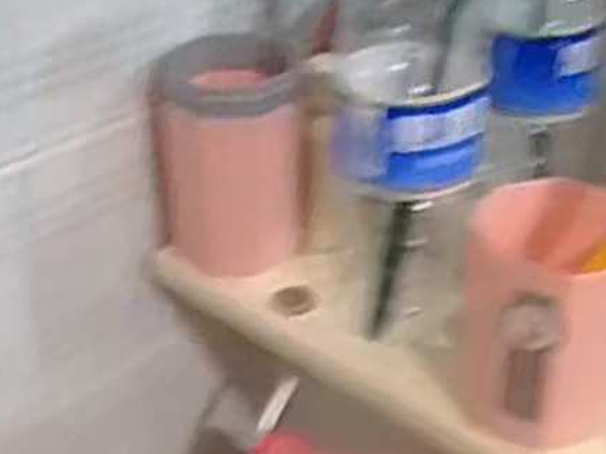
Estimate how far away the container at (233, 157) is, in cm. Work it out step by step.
Edges: (226, 34), (224, 277)
True size ≈ 12.6 cm
Apparent size = √((226 − 224)² + (277 − 34)²) = 243 px
Focal length ≈ 1100 px
Distance = focal length × true size / apparent size = 1100 × 12.6 / 243 = 57.0 cm
